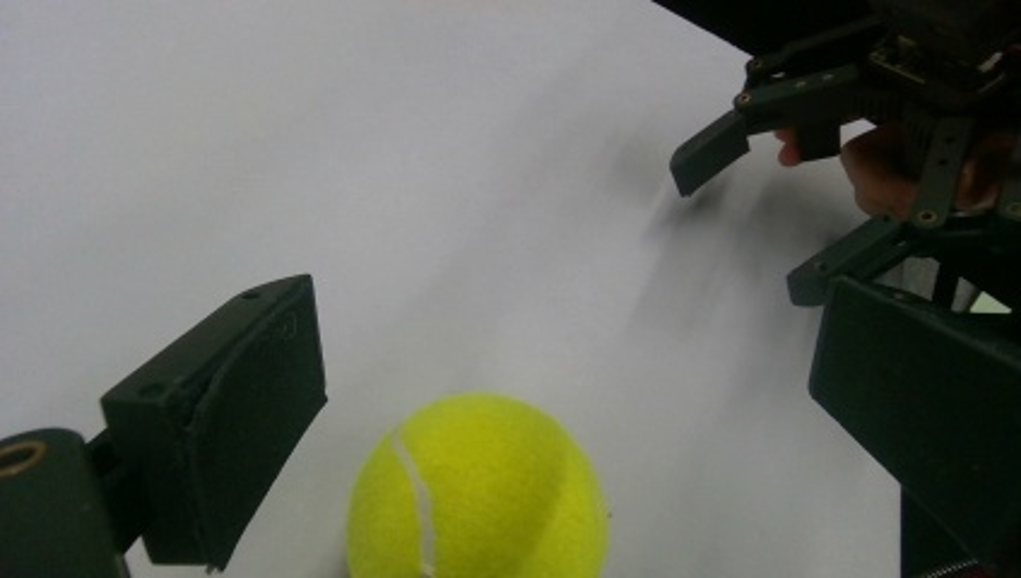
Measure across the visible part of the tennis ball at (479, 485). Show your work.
Actual span ≈ 5.9 cm
Edges: (355, 485), (598, 485)
Span in the image = 598 − 355 = 243 px
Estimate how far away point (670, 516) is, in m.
0.188
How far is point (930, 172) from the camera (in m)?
0.183
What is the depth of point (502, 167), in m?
0.259
